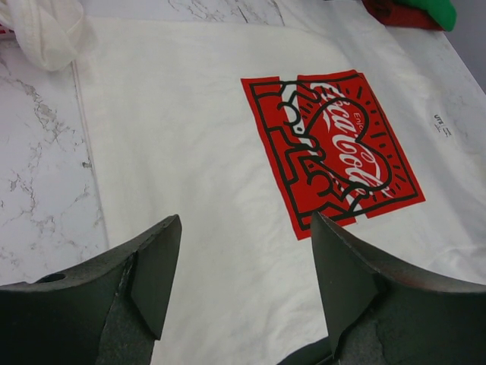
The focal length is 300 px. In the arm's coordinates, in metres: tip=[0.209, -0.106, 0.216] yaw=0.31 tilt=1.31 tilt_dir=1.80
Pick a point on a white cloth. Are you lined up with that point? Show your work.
White cloth: pixel (176, 144)
Where the gripper would land if lowered straight down: (190, 272)
Gap right in the image ≈ -0.029 m
Gap up in the image ≈ 0.157 m
Image right, in the arm's axes = (cos(yaw), sin(yaw)) = (cos(0.31), sin(0.31)) = (0.952, 0.305)
Image up, in the arm's axes = (-sin(yaw), cos(yaw)) = (-0.305, 0.952)
Move = gap right × image right + gap up × image up = -0.029 × (0.952, 0.305) + 0.157 × (-0.305, 0.952) = (-0.075, 0.141) m
New position = tip + move = (0.209, -0.106) + (-0.075, 0.141) = (0.134, 0.035) m
Length of the move = √((-0.075)² + 0.141²) = 0.160 m
Lined up (within 0.02 m)? 0.160 ≥ 0.02, so no
